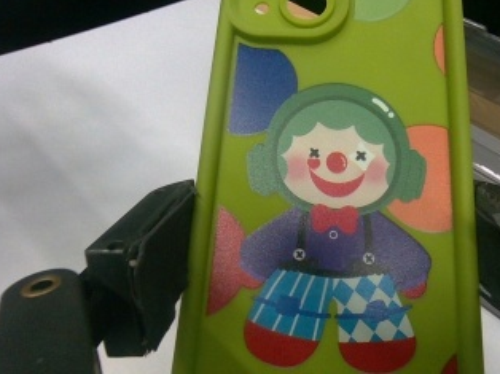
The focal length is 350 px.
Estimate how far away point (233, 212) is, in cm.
8.6
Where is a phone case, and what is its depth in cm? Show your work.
Position in the image: (333, 290)
Opposite edges: (198, 183), (472, 183)
Apparent size = 472 - 198 = 274 px
Physical size ~ 6.7 cm
Distance = focal length * physical size / apparent size = 350 * 6.7 / 274 = 8.6 cm
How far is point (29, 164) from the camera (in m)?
0.276
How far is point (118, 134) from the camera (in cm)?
30.8
